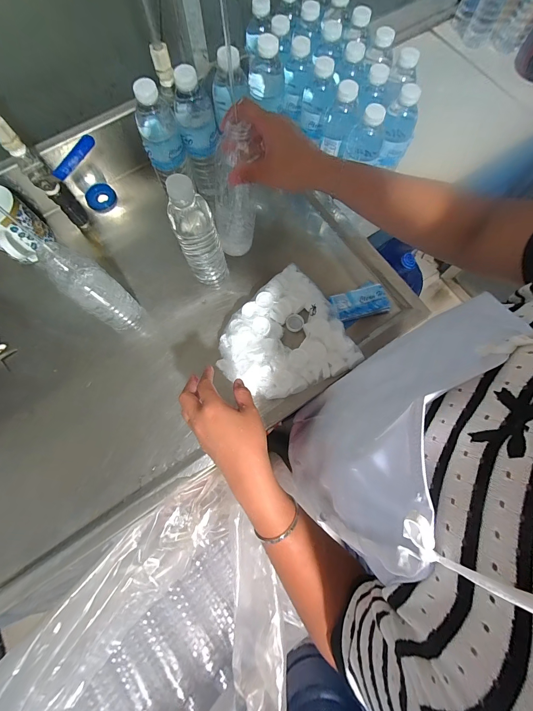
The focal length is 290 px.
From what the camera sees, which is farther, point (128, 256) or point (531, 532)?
point (128, 256)

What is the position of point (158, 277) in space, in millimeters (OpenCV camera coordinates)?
(-205, -148, 553)

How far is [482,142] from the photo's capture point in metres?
0.87

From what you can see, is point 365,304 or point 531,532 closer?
point 531,532

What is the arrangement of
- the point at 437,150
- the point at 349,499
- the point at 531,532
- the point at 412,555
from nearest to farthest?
1. the point at 531,532
2. the point at 412,555
3. the point at 349,499
4. the point at 437,150

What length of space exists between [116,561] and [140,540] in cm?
3.6

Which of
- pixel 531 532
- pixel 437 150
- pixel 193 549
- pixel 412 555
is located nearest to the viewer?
pixel 531 532

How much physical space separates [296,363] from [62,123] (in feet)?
2.10

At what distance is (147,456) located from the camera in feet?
1.58

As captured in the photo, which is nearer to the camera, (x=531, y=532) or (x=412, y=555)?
(x=531, y=532)

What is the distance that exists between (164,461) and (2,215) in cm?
48.5

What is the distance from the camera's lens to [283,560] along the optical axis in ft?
0.97

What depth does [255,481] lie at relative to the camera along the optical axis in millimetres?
290

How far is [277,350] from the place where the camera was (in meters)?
0.48

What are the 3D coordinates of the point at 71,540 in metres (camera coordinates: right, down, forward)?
(-0.298, 0.282, 0.444)

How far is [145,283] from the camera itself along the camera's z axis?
1.791 ft

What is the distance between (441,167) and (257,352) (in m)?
0.99

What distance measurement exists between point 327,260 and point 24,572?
71.2cm

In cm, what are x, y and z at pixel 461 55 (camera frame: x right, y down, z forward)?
(50.2, -77.4, 75.0)

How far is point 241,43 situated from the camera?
570mm

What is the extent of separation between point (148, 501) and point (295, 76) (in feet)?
2.54

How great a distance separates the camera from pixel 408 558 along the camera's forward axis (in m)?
0.18

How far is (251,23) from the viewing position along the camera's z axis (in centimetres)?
55.0
